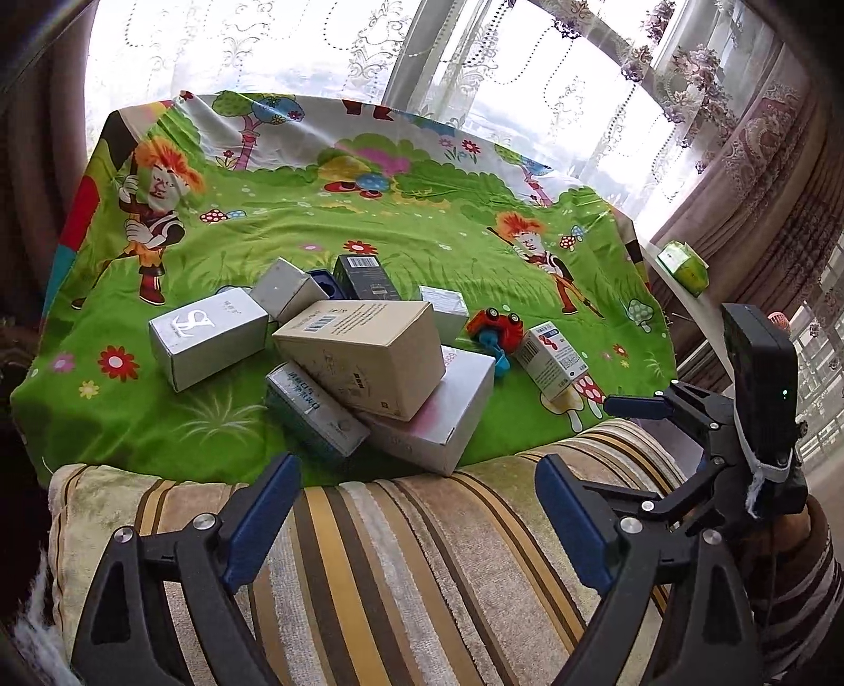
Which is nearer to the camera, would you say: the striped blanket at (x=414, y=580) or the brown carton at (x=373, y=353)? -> the striped blanket
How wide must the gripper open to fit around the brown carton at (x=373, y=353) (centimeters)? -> 9.5cm
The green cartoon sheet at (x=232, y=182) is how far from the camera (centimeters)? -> 35.6cm
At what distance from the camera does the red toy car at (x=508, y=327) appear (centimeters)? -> 31.1cm
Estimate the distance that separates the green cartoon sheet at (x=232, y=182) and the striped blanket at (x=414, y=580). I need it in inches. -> 19.7in
